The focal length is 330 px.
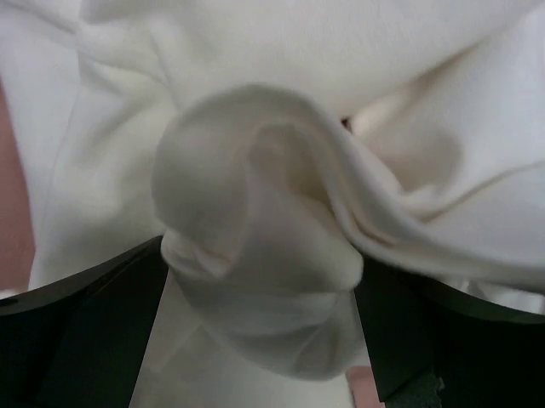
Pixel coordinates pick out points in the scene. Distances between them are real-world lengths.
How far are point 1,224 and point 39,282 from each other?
33mm

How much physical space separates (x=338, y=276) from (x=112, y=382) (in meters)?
0.075

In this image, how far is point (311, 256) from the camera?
0.326 feet

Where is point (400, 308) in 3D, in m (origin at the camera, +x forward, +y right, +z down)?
(0.093, 0.036, 0.028)

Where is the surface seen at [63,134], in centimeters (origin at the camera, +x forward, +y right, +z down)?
(12.3, -7.8, -2.8)

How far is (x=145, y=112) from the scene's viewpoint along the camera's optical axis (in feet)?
0.396

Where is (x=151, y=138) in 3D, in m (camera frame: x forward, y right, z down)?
(0.125, -0.046, -0.027)

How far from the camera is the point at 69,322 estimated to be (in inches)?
3.04

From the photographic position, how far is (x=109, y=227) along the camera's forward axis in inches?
5.25

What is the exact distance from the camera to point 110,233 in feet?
0.442

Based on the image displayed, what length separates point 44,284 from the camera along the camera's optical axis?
13.7cm

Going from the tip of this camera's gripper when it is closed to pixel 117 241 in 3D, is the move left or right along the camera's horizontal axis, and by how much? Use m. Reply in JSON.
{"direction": "left", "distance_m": 0.058}

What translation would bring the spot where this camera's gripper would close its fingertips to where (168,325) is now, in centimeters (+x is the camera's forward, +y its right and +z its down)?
(0.7, -4.3, 3.8)

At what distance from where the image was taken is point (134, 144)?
4.91 inches

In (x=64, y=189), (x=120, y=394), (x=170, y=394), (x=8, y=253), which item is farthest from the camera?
(x=170, y=394)

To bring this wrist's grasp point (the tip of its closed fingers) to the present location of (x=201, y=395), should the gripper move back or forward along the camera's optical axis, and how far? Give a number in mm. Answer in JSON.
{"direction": "forward", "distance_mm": 22}

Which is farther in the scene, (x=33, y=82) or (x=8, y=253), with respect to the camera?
(x=8, y=253)

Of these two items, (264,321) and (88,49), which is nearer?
(88,49)

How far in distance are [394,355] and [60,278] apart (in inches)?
5.16

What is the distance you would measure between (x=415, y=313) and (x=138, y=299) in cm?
8.9

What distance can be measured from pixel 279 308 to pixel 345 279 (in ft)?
0.113

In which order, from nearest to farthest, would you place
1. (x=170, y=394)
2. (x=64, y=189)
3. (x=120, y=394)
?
(x=120, y=394) → (x=64, y=189) → (x=170, y=394)

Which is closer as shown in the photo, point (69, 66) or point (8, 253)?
point (69, 66)

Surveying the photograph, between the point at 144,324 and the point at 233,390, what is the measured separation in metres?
0.077

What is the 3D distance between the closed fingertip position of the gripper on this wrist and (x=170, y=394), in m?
0.094

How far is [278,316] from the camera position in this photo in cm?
12.8

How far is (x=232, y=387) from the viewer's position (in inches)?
6.72
